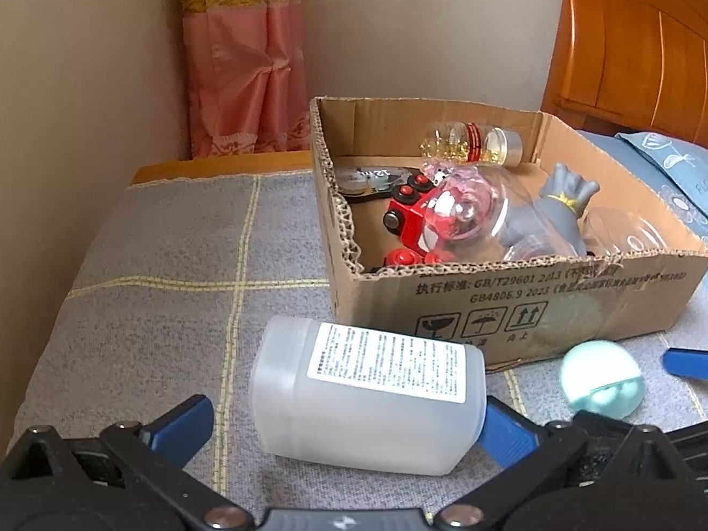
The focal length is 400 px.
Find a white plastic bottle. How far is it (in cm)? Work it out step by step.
Location: (365, 395)
Opposite edges: (250, 381), (484, 420)
Apparent size = √((484 - 250)² + (420 - 381)²) = 237 px
Real size ≈ 7.6 cm
Depth = focal length × real size / apparent size = 400 × 7.6 / 237 = 12.8 cm
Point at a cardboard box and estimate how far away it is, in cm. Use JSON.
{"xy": [537, 298], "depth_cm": 17.2}
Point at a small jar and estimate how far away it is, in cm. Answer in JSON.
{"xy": [478, 143], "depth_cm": 32.6}
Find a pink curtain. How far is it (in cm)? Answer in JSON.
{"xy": [246, 50], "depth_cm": 60.7}
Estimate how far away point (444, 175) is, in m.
0.285
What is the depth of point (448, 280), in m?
0.153
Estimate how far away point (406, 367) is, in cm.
12.8
